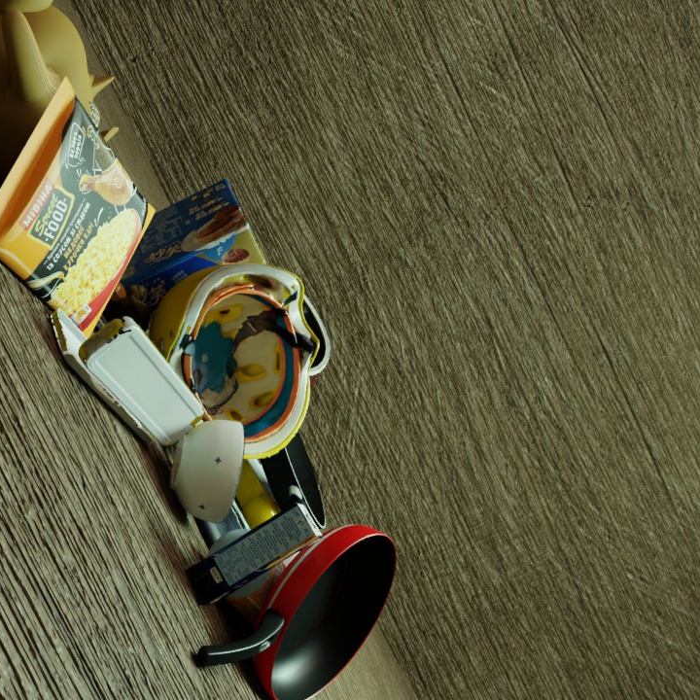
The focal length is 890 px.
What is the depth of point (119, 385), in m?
0.844
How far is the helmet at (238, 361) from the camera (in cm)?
110.2
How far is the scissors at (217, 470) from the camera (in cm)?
112.9
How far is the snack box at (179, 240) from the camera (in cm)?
119.1
